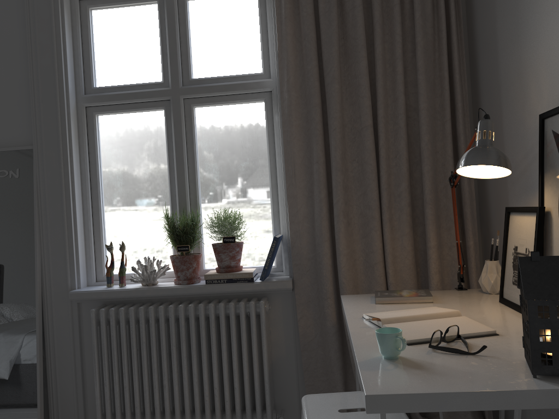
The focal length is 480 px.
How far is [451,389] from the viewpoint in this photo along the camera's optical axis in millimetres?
940

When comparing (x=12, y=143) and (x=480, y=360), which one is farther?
(x=12, y=143)

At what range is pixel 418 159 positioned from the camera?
7.27 ft

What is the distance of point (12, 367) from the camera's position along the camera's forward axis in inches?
92.3

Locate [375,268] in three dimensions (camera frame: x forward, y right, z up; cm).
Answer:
(215, 43, -27)

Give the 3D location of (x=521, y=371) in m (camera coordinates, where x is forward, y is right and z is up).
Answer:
(1.01, 0.51, -0.34)

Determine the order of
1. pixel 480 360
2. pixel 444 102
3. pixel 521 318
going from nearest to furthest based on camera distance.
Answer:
pixel 480 360 → pixel 521 318 → pixel 444 102

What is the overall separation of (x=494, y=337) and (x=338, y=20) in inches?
61.9

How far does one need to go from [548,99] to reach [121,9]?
6.80ft

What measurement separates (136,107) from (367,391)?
78.5 inches

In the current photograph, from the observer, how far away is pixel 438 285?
2072mm

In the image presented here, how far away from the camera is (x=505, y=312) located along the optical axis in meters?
1.54

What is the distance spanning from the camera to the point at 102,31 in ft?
8.32

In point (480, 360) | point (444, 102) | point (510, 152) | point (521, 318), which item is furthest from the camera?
point (444, 102)

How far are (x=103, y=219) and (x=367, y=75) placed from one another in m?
1.51

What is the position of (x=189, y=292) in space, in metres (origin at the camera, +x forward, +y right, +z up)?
(2.28, -0.43, -0.40)

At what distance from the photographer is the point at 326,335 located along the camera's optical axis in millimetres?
2183

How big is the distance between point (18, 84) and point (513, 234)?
7.79ft

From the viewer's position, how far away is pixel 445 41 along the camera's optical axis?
2.15 m

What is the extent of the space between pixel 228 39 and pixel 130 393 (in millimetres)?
1815

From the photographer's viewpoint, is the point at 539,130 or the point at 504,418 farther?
the point at 504,418

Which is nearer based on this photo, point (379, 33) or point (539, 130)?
point (539, 130)

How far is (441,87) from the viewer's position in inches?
85.4
